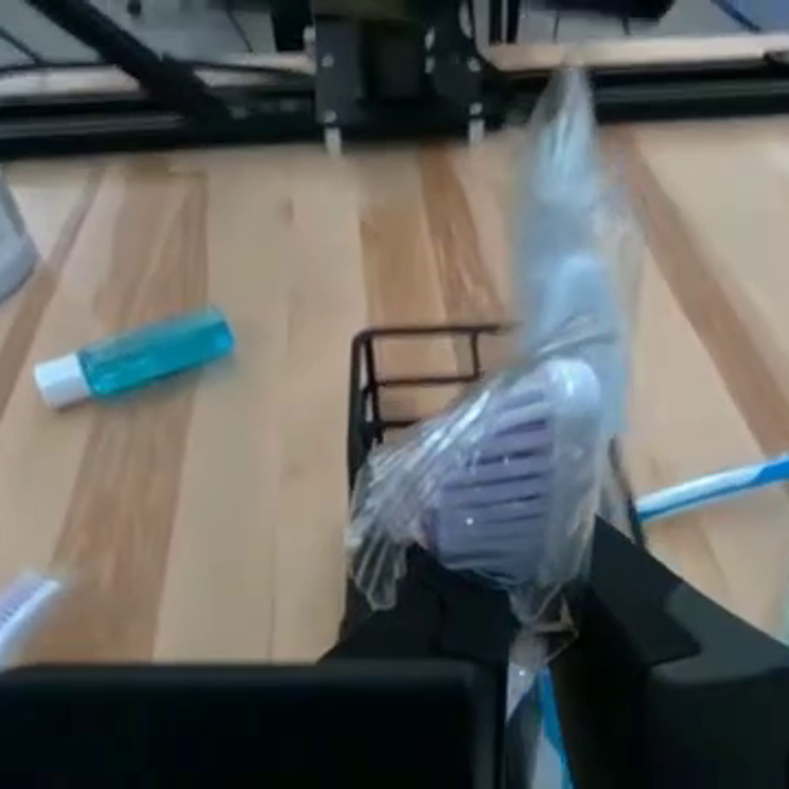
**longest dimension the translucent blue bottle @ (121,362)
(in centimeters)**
9.0 cm

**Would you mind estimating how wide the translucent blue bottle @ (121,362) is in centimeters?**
2.7 cm

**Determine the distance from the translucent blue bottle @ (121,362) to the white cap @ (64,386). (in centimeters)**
2.7 cm

